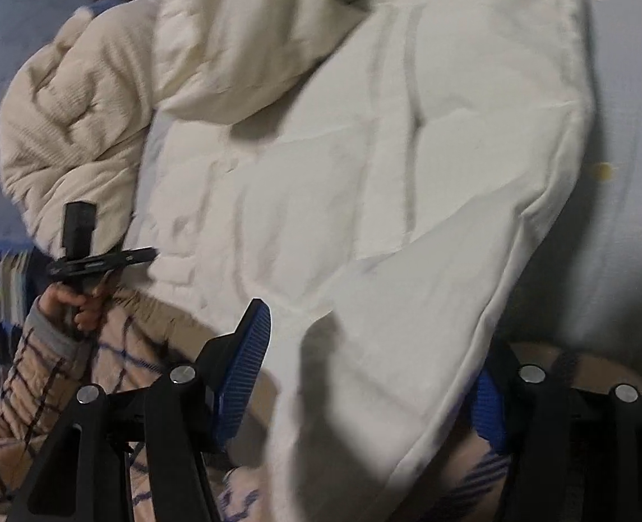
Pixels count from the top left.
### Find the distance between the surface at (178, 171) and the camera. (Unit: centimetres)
40.5

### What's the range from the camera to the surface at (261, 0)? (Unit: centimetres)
18.2

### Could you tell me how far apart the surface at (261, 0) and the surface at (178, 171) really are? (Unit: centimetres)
27.1

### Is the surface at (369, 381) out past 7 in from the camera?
no

